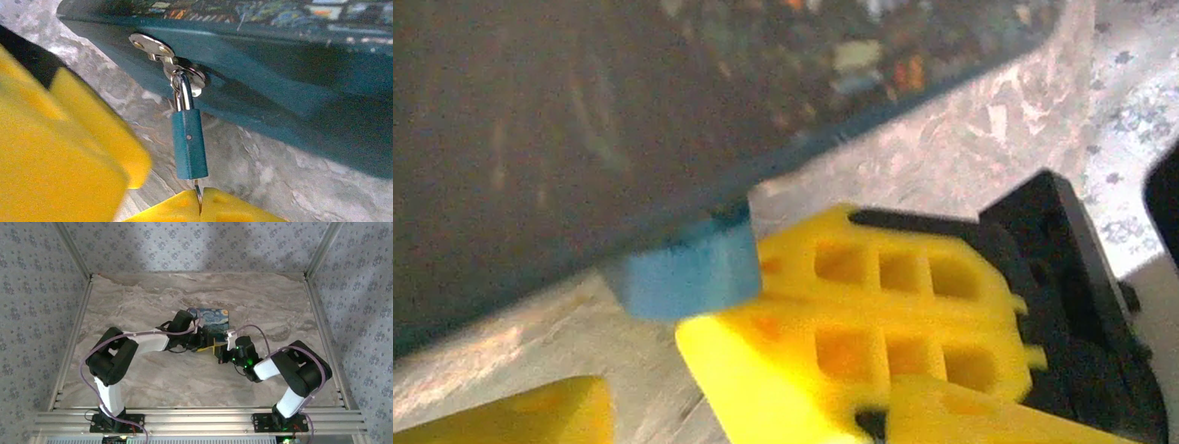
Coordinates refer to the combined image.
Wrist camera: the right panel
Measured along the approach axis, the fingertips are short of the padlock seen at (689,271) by 10 mm.
